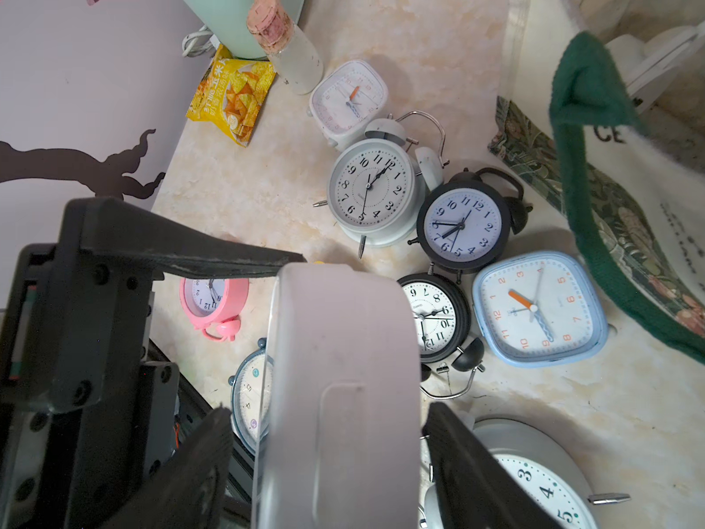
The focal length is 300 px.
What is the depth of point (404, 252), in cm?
35.7
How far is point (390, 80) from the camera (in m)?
0.397
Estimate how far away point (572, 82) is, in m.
0.116
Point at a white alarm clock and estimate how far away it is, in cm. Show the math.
Location: (350, 96)
Edge pixels: (320, 127), (380, 78)
Size in pixels = sqrt((380 - 320)^2 + (127 - 78)^2) = 77 px
True size: about 9.3 cm
Depth = focal length * true size / size in pixels = 300 * 9.3 / 77 = 36.2 cm
